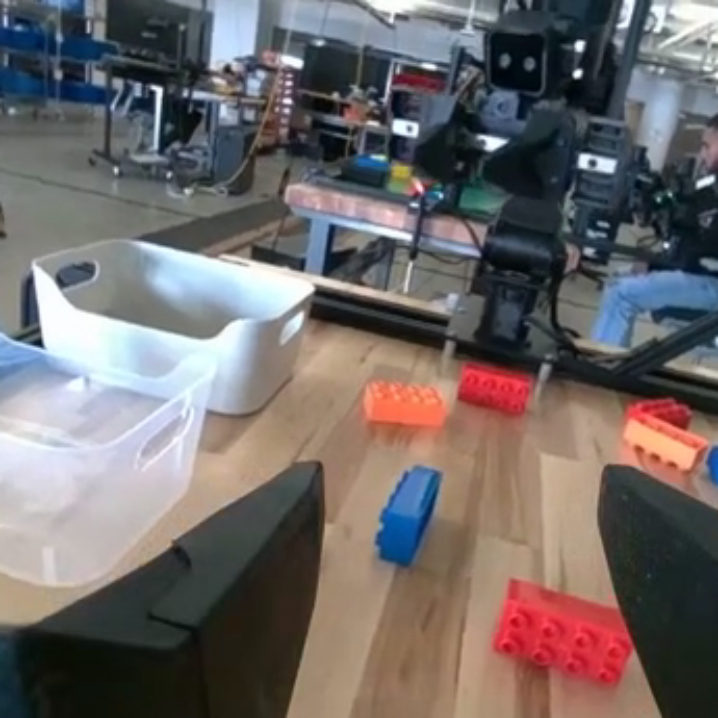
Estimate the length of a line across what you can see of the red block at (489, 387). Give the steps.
True size ≈ 6.3 cm
Endpoints: (459, 381), (526, 396)
Apparent size = sqrt((526 - 459)^2 + (396 - 381)^2) = 69 px
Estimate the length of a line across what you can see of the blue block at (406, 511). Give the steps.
True size ≈ 6.2 cm
Endpoints: (388, 561), (424, 467)
Apparent size = sqrt((424 - 388)^2 + (561 - 467)^2) = 101 px
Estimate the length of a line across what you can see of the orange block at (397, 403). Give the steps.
True size ≈ 6.5 cm
Endpoints: (366, 400), (444, 408)
Apparent size = sqrt((444 - 366)^2 + (408 - 400)^2) = 78 px
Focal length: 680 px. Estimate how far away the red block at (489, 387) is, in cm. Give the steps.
Distance = focal length * true size / apparent size = 680 * 6.3 / 69 = 62.1 cm
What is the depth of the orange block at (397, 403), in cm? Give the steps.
Distance = focal length * true size / apparent size = 680 * 6.5 / 78 = 56.7 cm
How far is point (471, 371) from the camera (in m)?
0.627
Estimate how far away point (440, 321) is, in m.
0.791
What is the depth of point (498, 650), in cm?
33.3
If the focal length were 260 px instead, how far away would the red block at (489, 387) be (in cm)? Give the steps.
Distance = focal length * true size / apparent size = 260 * 6.3 / 69 = 23.7 cm
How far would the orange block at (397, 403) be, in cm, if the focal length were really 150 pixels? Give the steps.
Distance = focal length * true size / apparent size = 150 * 6.5 / 78 = 12.5 cm
